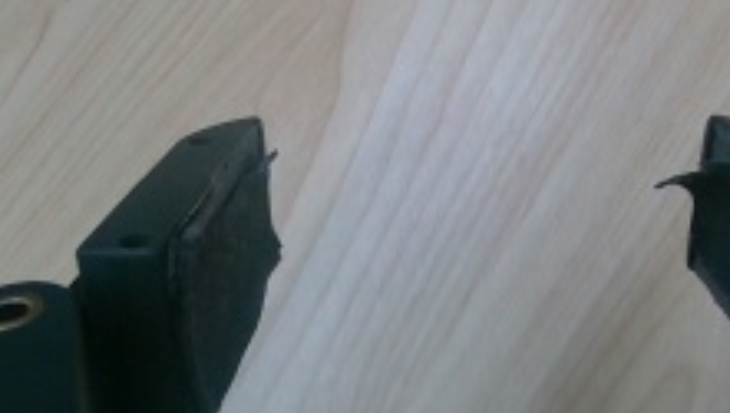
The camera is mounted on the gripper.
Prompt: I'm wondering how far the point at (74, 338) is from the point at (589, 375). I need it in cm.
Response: 11.5 centimeters.

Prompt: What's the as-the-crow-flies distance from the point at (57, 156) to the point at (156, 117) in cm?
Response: 3.4 centimeters.

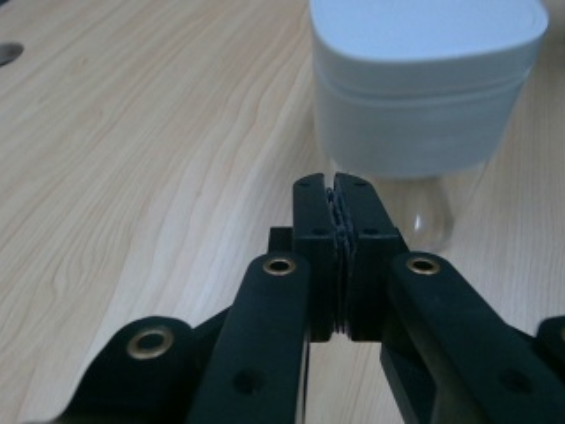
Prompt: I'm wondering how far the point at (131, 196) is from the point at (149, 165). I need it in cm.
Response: 2.8 centimeters.

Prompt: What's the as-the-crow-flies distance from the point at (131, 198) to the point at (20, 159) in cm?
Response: 10.4 centimeters.

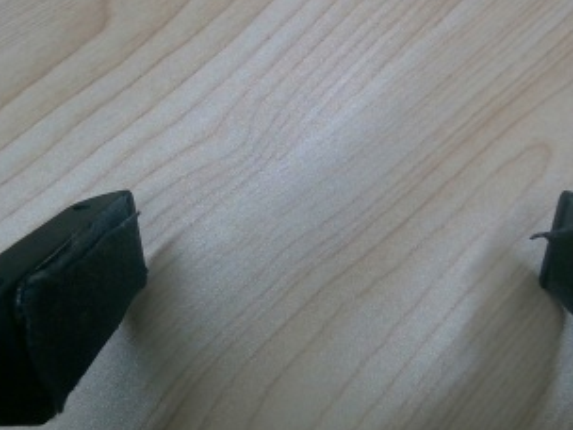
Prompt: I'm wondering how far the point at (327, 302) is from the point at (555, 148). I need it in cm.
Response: 7.6 centimeters.

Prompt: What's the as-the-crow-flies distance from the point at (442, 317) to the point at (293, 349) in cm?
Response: 3.5 centimeters.

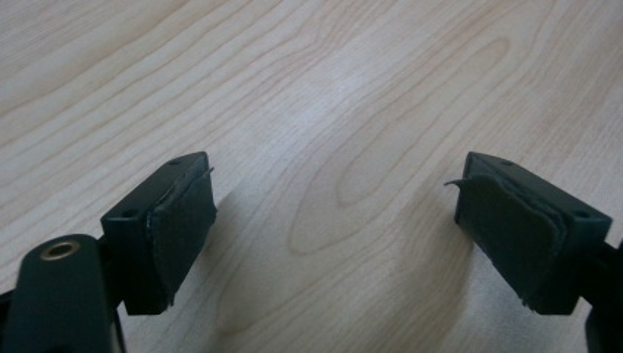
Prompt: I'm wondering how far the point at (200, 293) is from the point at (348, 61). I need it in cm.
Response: 10.3 centimeters.

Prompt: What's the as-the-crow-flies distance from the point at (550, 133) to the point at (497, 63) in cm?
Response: 3.6 centimeters.

